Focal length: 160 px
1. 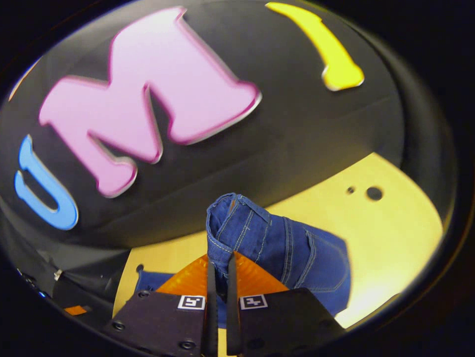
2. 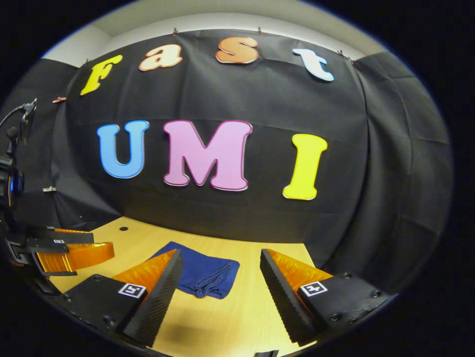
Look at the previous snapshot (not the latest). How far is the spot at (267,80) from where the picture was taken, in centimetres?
Its depth is about 21.3 centimeters.

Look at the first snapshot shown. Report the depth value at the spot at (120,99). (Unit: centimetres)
Approximately 17.0 centimeters.

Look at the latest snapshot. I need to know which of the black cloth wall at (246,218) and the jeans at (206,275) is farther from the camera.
Farther: the black cloth wall

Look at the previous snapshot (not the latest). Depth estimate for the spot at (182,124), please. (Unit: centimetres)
It's roughly 23.5 centimeters from the lens.

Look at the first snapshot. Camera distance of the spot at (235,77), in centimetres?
Around 20.2 centimeters.

